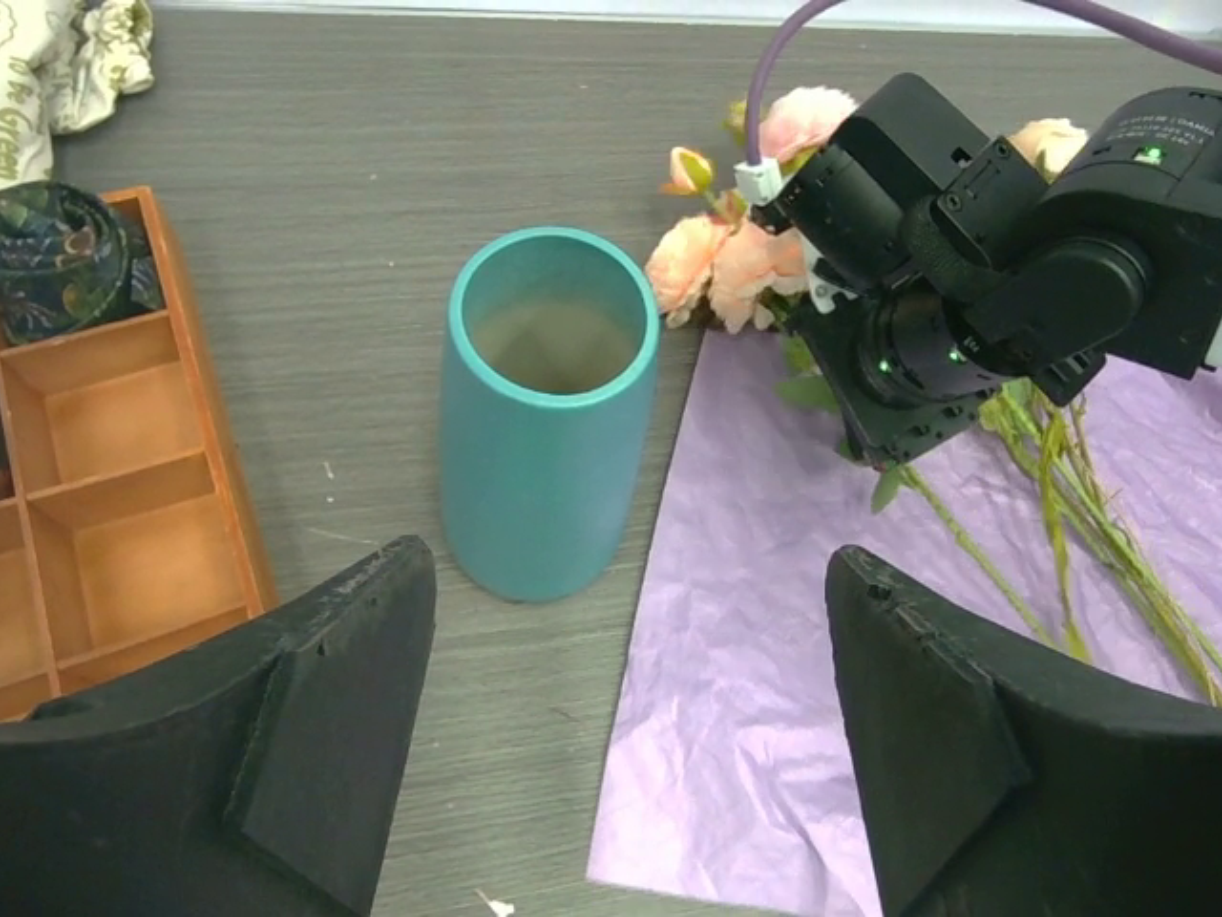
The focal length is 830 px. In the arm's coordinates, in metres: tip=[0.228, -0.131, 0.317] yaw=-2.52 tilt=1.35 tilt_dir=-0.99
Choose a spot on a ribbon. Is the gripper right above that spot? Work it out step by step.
Ribbon: pixel (54, 253)
Going straight down, the gripper lands at: (530, 768)
Gap right in the picture: about -0.254 m
Gap up in the picture: about 0.226 m
Picture right, in the arm's axes = (cos(yaw), sin(yaw)) = (cos(-2.52), sin(-2.52)) = (-0.813, -0.582)
Picture up, in the arm's axes = (-sin(yaw), cos(yaw)) = (0.582, -0.813)
Move = gap right * picture right + gap up * picture up = -0.254 * (-0.813, -0.582) + 0.226 * (0.582, -0.813) = (0.338, -0.036) m
Target = tip + move = (0.228, -0.131) + (0.338, -0.036) = (0.566, -0.167) m
Length of the move = sqrt(0.338^2 + (-0.036)^2) = 0.340 m
Lined up (within 0.02 m)? 0.340 >= 0.02, so no
